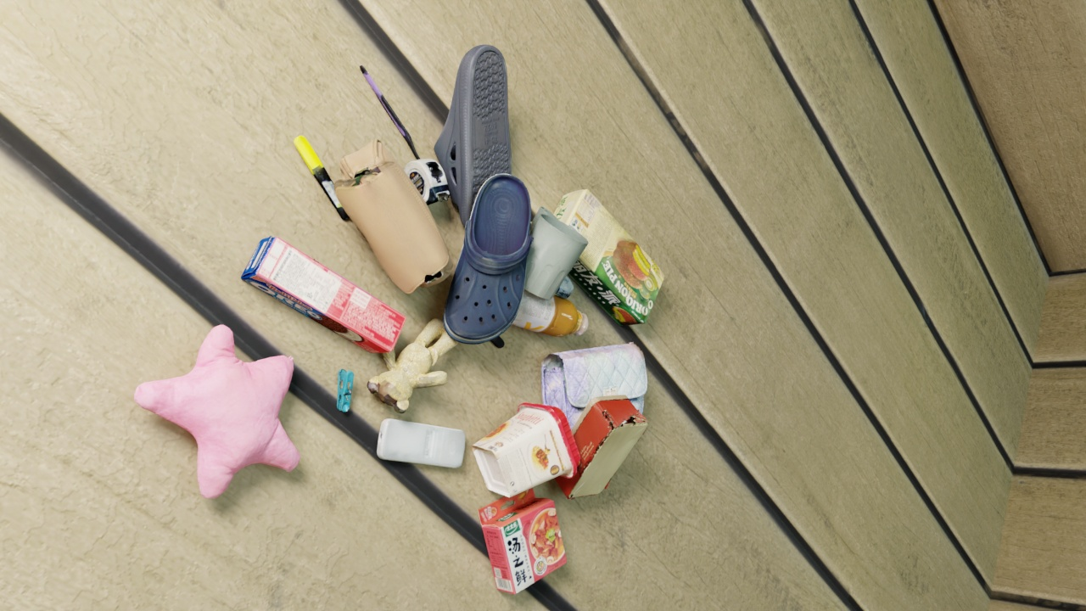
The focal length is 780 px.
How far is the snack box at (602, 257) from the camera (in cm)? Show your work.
Edges: (555, 206), (651, 311)
True size ≈ 24.3 cm
Size in the image = √((651 − 555)² + (311 − 206)²) = 142 px
Depth = focal length × true size / size in the image = 780 × 24.3 / 142 = 133.5 cm
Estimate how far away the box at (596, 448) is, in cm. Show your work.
Edges: (628, 399), (564, 494)
True size ≈ 17.7 cm
Size in the image = √((628 − 564)² + (494 − 399)²) = 115 px
Depth = focal length × true size / size in the image = 780 × 17.7 / 115 = 120.1 cm
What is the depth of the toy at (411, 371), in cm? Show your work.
Edges: (375, 396), (454, 340)
True size ≈ 13.4 cm
Size in the image = √((454 − 375)² + (396 − 340)²) = 97 px
Depth = focal length × true size / size in the image = 780 × 13.4 / 97 = 107.8 cm
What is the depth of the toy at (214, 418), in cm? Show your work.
Edges: (204, 338), (296, 467)
True size ≈ 18.4 cm
Size in the image = √((296 − 204)² + (467 − 338)²) = 158 px
Depth = focal length × true size / size in the image = 780 × 18.4 / 158 = 90.8 cm
